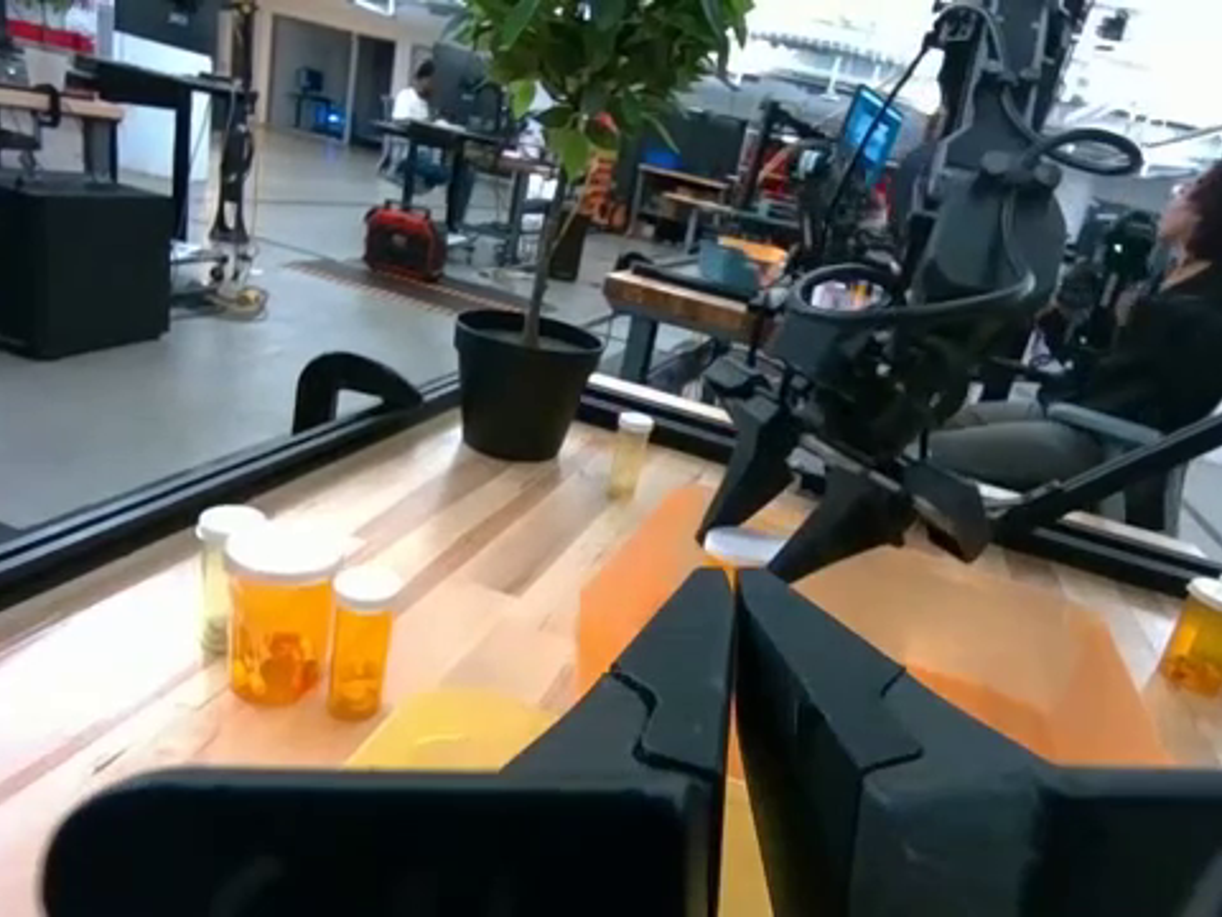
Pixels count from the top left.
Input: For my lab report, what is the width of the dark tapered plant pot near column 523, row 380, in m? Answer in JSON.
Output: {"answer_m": 0.097}
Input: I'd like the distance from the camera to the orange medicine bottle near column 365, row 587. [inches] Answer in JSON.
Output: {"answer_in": 13.5}
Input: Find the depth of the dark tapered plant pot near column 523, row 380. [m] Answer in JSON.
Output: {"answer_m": 0.641}
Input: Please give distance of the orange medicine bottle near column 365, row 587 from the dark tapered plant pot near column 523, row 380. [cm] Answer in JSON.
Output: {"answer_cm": 32.0}
